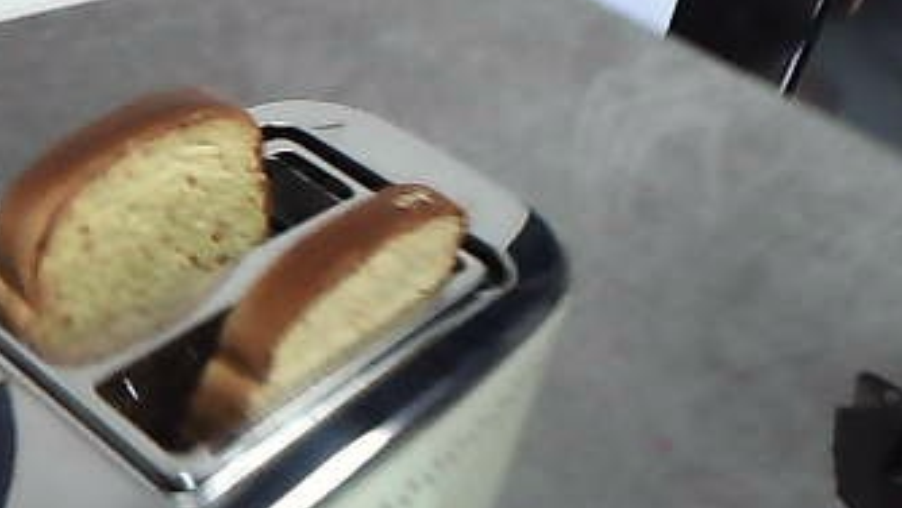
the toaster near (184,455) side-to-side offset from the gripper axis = Left by 7cm.
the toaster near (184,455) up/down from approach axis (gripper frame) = Down by 12cm.
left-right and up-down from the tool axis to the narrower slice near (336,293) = Left by 3cm / down by 8cm.
